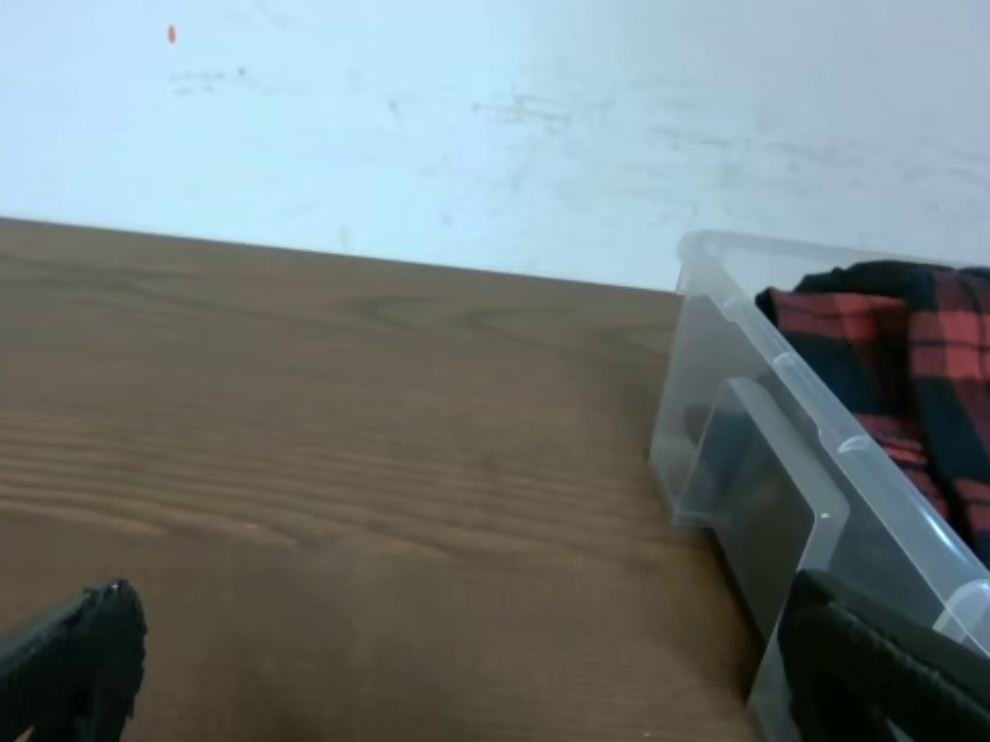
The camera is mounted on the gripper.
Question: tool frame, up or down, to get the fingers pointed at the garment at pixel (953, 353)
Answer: In the end effector's frame, the vertical direction toward the garment at pixel (953, 353) is down.

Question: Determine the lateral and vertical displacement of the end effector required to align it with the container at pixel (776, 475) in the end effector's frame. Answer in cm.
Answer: You'd move 13.2 centimetres to the right and 8.2 centimetres down.

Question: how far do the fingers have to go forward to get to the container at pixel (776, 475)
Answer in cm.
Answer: Something like 15.2 centimetres.

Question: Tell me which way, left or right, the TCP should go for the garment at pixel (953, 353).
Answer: Right!

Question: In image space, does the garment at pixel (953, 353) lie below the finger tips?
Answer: No.

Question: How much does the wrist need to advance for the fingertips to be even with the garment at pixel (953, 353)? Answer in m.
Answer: About 0.167 metres.

